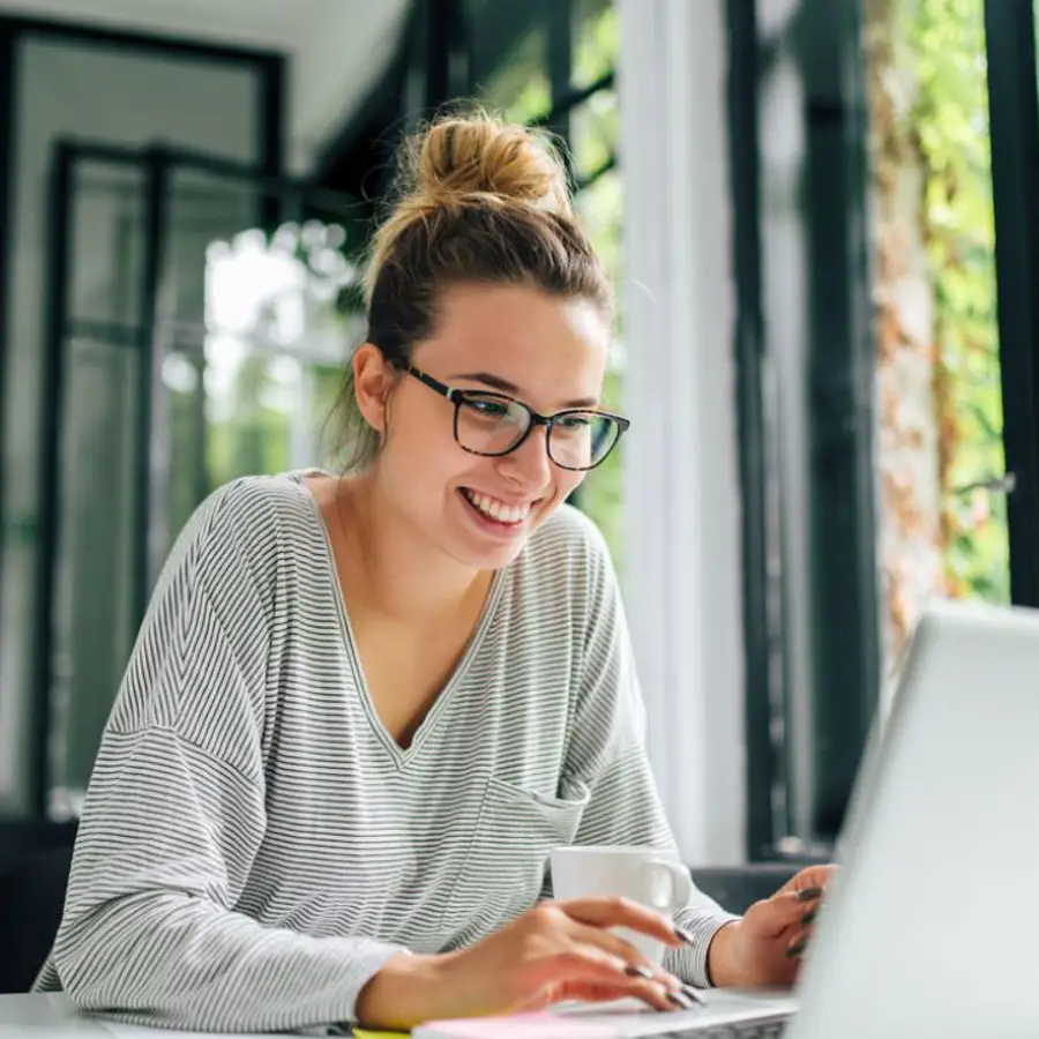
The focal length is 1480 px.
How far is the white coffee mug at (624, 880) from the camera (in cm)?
91.7
